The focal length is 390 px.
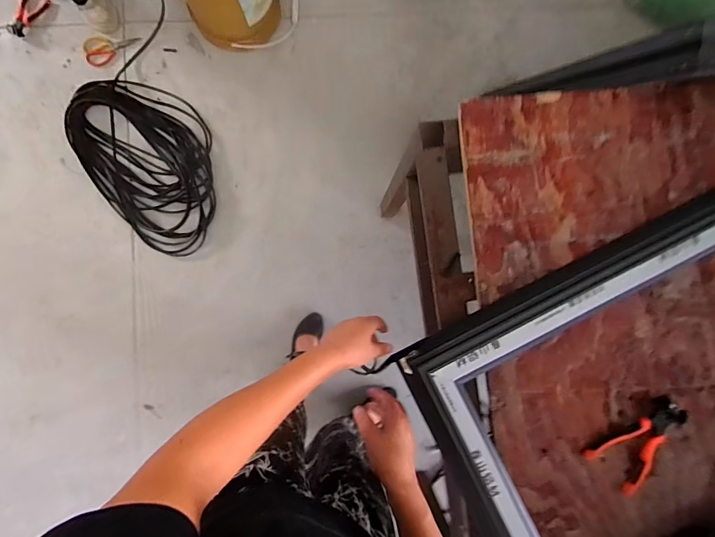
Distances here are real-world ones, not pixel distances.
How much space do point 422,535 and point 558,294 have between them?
37.1cm

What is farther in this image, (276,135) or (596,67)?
(276,135)

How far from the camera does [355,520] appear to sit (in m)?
0.519

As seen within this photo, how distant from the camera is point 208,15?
1221mm

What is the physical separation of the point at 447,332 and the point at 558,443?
255 millimetres

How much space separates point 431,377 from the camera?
558 mm

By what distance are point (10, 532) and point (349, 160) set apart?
168.4 cm

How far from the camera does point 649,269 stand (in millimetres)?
597

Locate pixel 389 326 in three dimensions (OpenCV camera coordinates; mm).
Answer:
(106, 190, 1293)

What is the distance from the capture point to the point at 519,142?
0.669 m

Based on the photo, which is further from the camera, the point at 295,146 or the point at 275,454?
the point at 295,146

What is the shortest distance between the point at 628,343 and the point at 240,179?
3.935 ft

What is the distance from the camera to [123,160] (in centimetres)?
134.4

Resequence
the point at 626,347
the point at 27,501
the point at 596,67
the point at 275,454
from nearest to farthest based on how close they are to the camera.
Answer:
the point at 275,454, the point at 626,347, the point at 596,67, the point at 27,501

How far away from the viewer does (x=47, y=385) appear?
131.4cm

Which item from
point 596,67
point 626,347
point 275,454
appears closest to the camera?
point 275,454

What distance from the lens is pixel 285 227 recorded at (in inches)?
53.49

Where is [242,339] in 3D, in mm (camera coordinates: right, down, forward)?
(-397, 243, 1345)

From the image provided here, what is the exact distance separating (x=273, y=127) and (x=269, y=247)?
42.2 centimetres

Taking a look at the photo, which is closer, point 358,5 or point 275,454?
point 275,454

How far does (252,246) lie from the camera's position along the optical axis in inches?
53.78

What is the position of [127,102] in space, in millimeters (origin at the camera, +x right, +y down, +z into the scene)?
(-784, -564, 1332)

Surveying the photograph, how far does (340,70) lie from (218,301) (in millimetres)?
923
